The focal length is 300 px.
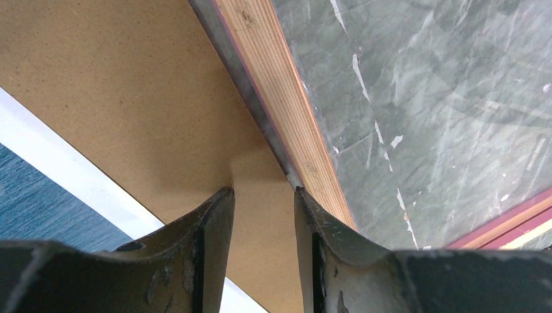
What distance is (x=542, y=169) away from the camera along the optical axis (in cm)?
23.8

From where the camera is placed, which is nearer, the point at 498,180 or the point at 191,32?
the point at 191,32

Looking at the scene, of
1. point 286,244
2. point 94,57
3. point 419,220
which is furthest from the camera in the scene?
point 419,220

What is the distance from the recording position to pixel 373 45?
0.14 meters

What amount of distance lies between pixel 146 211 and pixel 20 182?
2.01 inches

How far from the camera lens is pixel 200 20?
4.44 inches

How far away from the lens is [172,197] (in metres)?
0.14

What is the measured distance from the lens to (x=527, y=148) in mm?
218

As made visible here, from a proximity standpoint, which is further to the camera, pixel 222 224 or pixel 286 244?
pixel 286 244

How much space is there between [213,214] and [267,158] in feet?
0.18

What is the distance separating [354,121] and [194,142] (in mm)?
84

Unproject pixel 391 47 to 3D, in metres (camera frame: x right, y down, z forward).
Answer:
(0.056, -0.053, 0.143)

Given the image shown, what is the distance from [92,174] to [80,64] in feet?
0.15

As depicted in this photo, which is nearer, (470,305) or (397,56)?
(470,305)

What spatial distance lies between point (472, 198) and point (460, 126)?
78mm

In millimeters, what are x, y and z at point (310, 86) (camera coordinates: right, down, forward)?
(16, -33, 141)

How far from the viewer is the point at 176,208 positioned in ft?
0.49

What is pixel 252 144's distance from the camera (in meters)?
0.14

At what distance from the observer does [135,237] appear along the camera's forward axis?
15.0cm

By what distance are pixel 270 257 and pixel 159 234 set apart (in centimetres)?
11.4

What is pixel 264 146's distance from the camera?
0.15 metres

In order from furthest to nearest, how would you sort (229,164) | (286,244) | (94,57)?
1. (286,244)
2. (229,164)
3. (94,57)

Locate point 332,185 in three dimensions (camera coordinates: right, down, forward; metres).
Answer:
(0.030, 0.016, 0.160)
